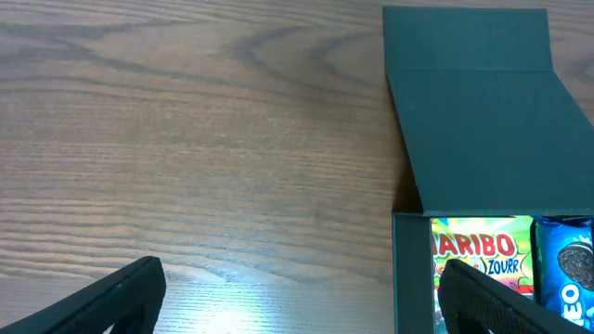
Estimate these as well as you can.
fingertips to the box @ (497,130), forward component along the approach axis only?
21.6 cm.

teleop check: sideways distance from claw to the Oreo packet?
25.3 cm to the right.

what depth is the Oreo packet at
28.8 cm.

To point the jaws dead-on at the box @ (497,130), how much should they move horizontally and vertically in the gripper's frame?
19.9 cm to the right, then 2.6 cm down.

